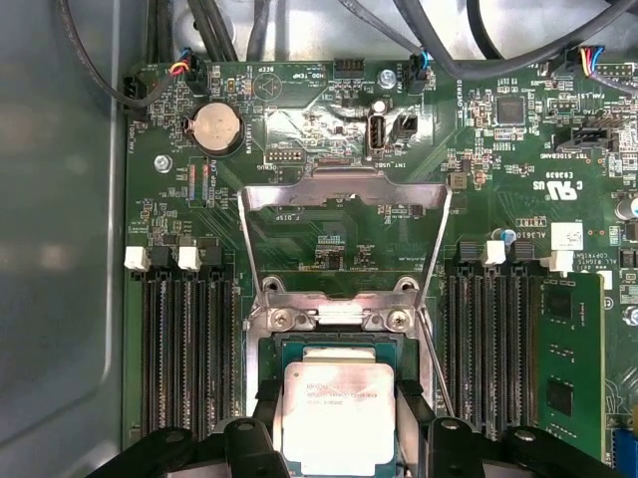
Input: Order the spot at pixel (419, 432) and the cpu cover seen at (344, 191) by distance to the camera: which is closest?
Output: The spot at pixel (419, 432).
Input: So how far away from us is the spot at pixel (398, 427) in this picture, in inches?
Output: About 6 in.
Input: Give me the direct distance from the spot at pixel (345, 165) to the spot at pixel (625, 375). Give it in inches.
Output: About 6 in.
